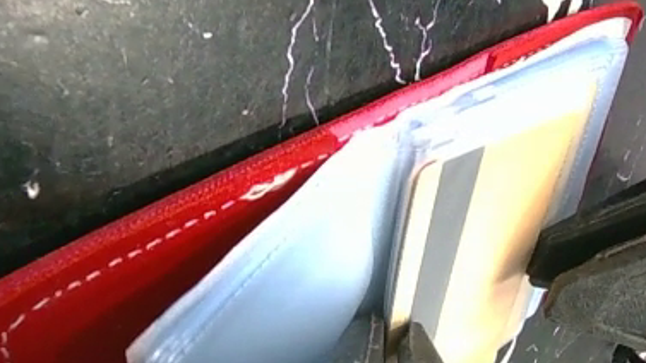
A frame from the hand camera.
The horizontal offset in the image from the tool tip to the card holder at (x=43, y=336) is 0.042 m to the left.
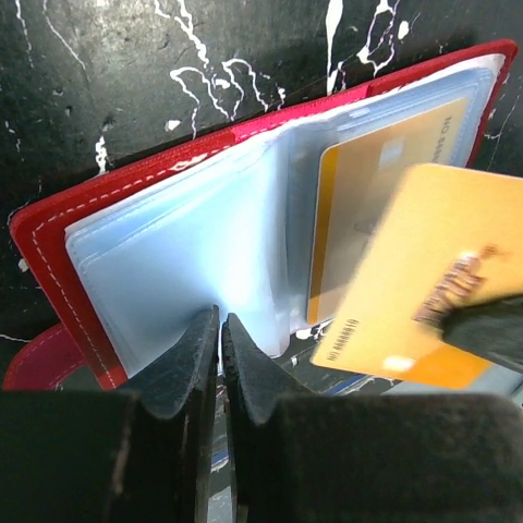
The horizontal offset in the image from the tool tip to the gold card at (x=363, y=168) is 0.044 m to the right.
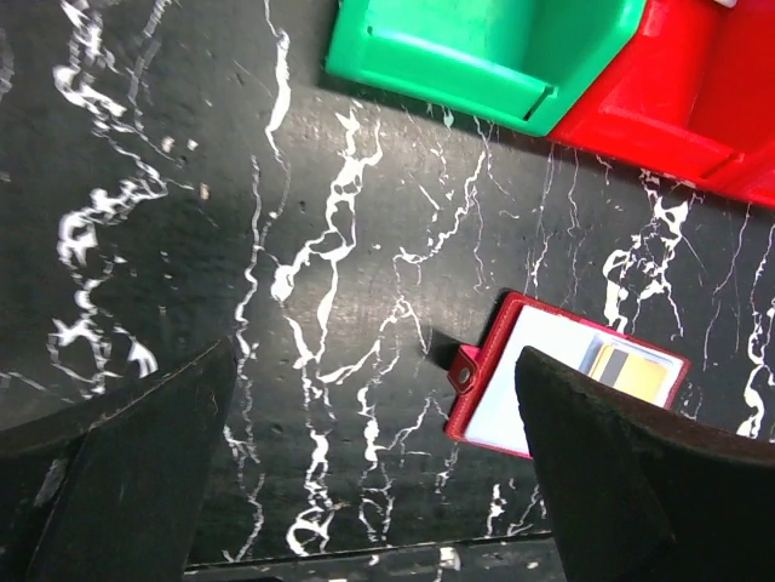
The horizontal offset in the image from the tool tip to the gold credit card is 0.166 m to the right.
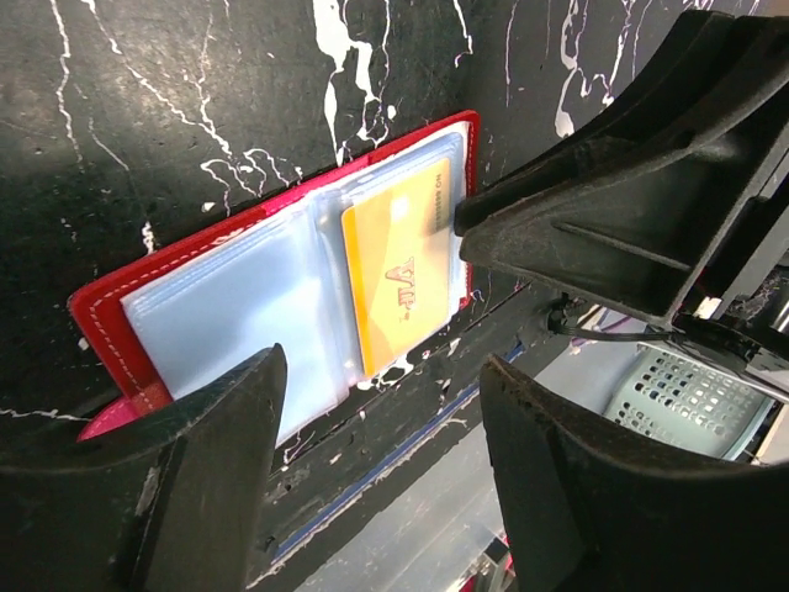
The horizontal offset in the image from the tool tip to the red cover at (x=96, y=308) is 0.074 m to the left.
